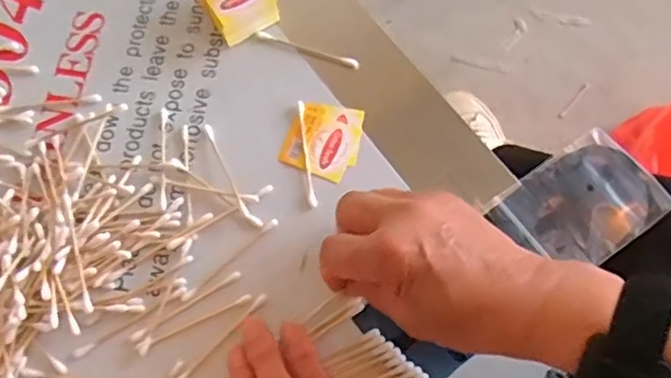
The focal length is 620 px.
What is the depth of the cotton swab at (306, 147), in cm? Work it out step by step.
Edges: (299, 100), (313, 208)
Actual size ~ 6.9 cm
Size in pixels = sqrt((313 - 299)**2 + (208 - 100)**2) = 109 px
Distance from the camera = focal length * actual size / size in pixels = 620 * 6.9 / 109 = 39.2 cm
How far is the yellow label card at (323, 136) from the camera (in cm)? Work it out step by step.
Edges: (343, 106), (315, 175)
Actual size ~ 4.8 cm
Size in pixels = sqrt((343 - 315)**2 + (175 - 106)**2) = 74 px
Distance from the camera = focal length * actual size / size in pixels = 620 * 4.8 / 74 = 40.2 cm
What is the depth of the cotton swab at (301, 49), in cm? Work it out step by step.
Edges: (255, 33), (360, 66)
Actual size ~ 7.4 cm
Size in pixels = sqrt((360 - 255)**2 + (66 - 33)**2) = 110 px
Distance from the camera = focal length * actual size / size in pixels = 620 * 7.4 / 110 = 41.7 cm
